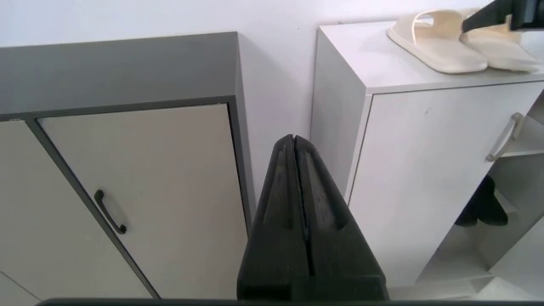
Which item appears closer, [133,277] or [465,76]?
[465,76]

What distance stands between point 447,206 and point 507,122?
0.175 m

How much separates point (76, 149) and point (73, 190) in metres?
0.074

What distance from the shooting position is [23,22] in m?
0.472

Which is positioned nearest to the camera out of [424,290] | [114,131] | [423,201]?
[114,131]

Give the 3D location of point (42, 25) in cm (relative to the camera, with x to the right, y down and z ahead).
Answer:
(-39.7, -22.9, 47.6)

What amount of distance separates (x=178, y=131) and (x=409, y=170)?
13.03 inches

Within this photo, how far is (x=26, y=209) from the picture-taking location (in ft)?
1.255

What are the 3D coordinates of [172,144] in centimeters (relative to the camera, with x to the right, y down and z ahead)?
(-12.1, -1.6, 34.2)

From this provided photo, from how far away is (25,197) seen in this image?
1.211ft

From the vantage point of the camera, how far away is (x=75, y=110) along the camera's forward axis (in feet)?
1.031

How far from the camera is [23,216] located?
390 millimetres

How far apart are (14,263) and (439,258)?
0.911 m

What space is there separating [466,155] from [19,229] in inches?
26.32

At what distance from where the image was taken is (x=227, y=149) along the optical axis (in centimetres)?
35.6

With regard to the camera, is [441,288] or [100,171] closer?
[100,171]

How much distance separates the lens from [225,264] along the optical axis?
1.741 feet

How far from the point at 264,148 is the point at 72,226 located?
16.09 inches

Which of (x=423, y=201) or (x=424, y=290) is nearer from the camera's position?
(x=423, y=201)

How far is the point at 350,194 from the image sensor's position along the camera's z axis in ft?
1.432

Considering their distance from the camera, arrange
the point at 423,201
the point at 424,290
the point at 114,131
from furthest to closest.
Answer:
the point at 424,290
the point at 423,201
the point at 114,131

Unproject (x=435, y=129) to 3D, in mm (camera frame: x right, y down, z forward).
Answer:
(219, -37, 366)

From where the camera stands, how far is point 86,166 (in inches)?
13.76
